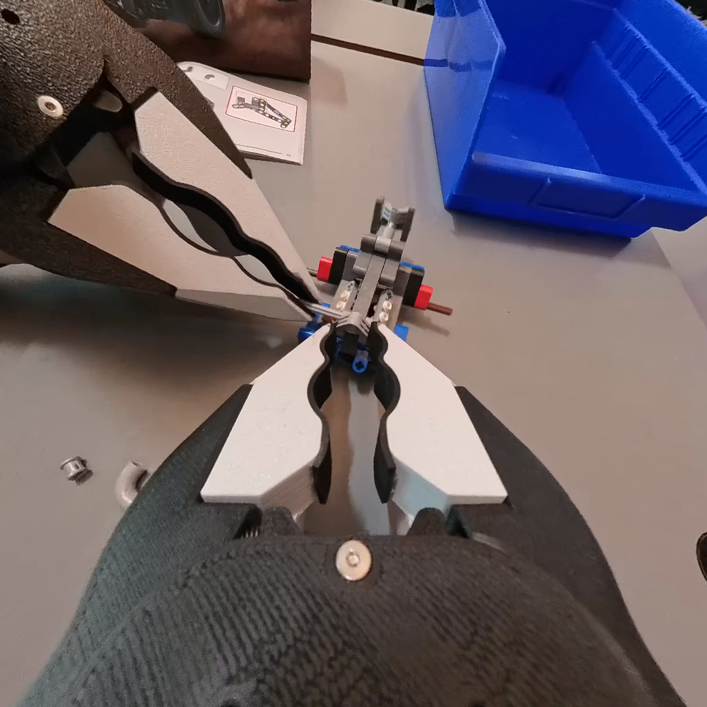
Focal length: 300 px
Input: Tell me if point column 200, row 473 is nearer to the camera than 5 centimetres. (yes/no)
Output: no
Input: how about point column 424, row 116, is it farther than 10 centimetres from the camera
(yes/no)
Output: yes
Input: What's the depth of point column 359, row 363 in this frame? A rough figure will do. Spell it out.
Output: sixteen centimetres
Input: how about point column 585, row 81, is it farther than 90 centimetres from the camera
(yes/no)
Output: no
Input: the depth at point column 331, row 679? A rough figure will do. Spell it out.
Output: four centimetres
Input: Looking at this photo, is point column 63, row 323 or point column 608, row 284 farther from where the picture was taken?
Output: point column 608, row 284
